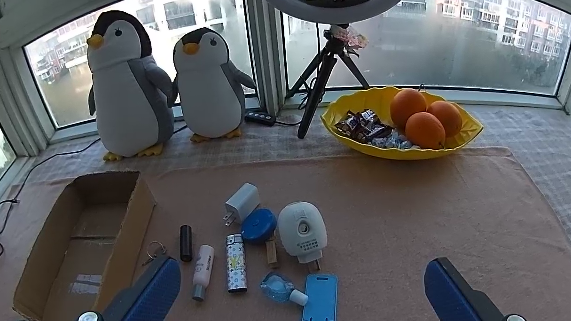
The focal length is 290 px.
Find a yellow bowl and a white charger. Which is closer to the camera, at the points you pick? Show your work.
Yellow bowl: pixel (376, 98), depth ≈ 56.5 cm
White charger: pixel (243, 200), depth ≈ 38.3 cm
Depths: 38.3 < 56.5
Closer: white charger
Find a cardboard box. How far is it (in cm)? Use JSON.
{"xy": [82, 260], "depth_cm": 33.9}
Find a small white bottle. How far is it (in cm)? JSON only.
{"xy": [201, 275], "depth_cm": 31.7}
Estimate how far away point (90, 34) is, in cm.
48.5
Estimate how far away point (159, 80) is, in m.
0.487
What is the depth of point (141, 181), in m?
0.384
